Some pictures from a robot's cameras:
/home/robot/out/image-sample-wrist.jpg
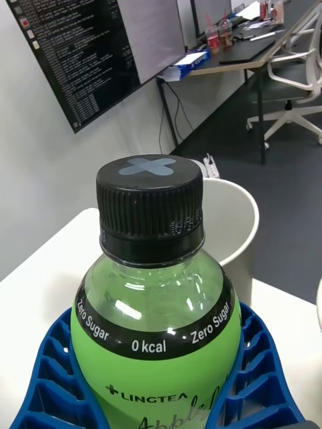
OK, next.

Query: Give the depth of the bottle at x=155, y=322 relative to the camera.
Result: 9 centimetres
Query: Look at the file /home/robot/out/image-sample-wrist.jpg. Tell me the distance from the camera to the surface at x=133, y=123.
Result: 209 centimetres
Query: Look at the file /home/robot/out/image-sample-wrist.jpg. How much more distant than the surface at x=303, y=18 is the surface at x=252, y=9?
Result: 59 centimetres
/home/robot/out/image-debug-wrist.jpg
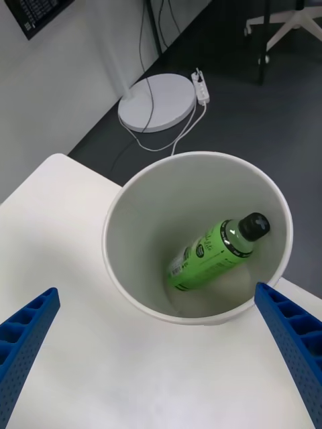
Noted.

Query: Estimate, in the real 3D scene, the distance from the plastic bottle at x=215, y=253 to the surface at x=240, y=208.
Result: 8 centimetres
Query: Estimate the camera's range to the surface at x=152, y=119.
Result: 174 centimetres
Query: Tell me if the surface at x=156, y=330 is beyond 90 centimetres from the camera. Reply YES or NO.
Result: NO
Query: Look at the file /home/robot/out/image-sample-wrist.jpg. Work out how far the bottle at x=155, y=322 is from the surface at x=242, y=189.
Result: 37 centimetres
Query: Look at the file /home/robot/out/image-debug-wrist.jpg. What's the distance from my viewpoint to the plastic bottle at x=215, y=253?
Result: 34 centimetres
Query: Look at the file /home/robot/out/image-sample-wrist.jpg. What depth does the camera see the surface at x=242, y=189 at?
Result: 42 centimetres
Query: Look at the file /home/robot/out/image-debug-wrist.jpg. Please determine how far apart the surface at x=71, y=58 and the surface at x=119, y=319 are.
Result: 162 centimetres
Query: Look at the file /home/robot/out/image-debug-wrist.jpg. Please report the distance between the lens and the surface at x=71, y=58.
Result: 155 centimetres
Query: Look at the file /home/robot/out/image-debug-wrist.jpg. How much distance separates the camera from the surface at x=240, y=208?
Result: 37 centimetres
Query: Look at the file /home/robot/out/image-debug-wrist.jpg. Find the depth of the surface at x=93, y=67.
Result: 169 centimetres
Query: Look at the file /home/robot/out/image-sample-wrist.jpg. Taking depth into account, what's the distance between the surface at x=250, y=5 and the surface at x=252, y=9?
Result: 36 centimetres
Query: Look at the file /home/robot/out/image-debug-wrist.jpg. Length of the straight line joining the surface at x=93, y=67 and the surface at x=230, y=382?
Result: 185 centimetres
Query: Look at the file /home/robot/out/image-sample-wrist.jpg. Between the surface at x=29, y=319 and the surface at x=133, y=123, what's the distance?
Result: 175 centimetres
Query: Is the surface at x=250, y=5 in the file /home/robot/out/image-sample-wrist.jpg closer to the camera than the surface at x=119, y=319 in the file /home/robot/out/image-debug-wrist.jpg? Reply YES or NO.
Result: NO
